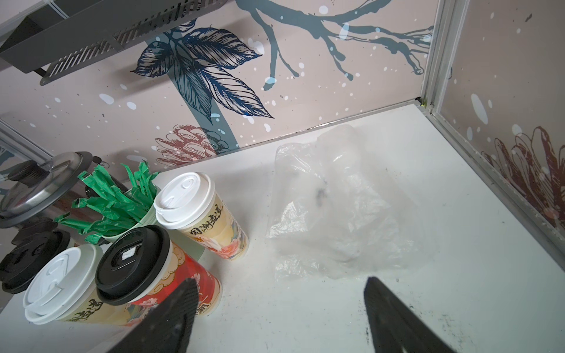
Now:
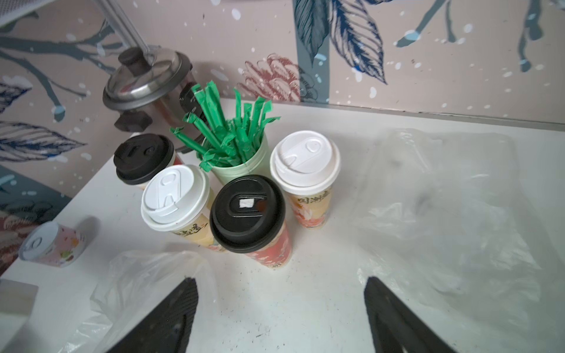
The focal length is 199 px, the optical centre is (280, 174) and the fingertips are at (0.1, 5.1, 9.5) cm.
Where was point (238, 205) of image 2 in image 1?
[121, 259]
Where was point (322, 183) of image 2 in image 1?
[196, 209]
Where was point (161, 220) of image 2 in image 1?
[46, 310]
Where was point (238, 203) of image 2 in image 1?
[121, 257]
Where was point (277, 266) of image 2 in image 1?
[205, 308]
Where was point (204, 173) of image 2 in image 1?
[95, 246]
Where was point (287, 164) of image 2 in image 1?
[165, 206]
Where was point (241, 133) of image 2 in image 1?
[121, 197]
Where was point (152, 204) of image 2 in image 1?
[34, 298]
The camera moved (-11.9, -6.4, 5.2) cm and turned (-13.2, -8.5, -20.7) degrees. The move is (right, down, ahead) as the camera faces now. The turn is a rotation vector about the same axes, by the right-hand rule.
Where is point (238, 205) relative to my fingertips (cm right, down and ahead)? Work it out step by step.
Same point in image 1: (121, 259)
Lens distortion: small
Without the rotation = (121, 259) rotated by (13.2, 8.5, 20.7) degrees = (160, 157)
Disparity in x = 160 − 238 = -78 px
Pixels from centre = 160 − 280 = -120 px
Depth = (focal length × move right − pixels from centre × move ahead) / disparity = (199 × (-11.9) − (-120) × 5.2) / (-78) = (-2368.1 − (-624)) / (-78) = -1744.1 / (-78) = 22.4 cm
Right of the camera ≈ -4.8 cm
Down from the camera ≈ 3.3 cm
From the fingertips = (right, down, depth) − fingertips = (-4.8, 3.3, 22.4) − (0.1, 5.1, 9.5) = (-4.9, -1.8, 12.9) cm
Between the fingers? no
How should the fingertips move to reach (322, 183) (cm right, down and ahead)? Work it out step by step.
Same point in image 1: (196, 209)
Lens distortion: small
Without the rotation = (196, 209) rotated by (13.2, 8.5, 20.7) degrees = (230, 138)
Disparity in x = 230 − 322 = -92 px
Pixels from centre = 230 − 280 = -50 px
Depth = (focal length × move right − pixels from centre × move ahead) / disparity = (199 × (-11.9) − (-50) × 5.2) / (-92) = (-2368.1 − (-260)) / (-92) = -2108.1 / (-92) = 22.9 cm
Right of the camera = (x − centre x) × depth / focal length = (322 − 280) × 22.9 / 199 = 4.8 cm
Down from the camera = (y − centre y) × depth / focal length = (183 − 174) × 22.9 / 199 = 1.0 cm
From the fingertips = (right, down, depth) − fingertips = (4.8, 1.0, 22.9) − (0.1, 5.1, 9.5) = (4.7, -4.1, 13.4) cm
Between the fingers? no
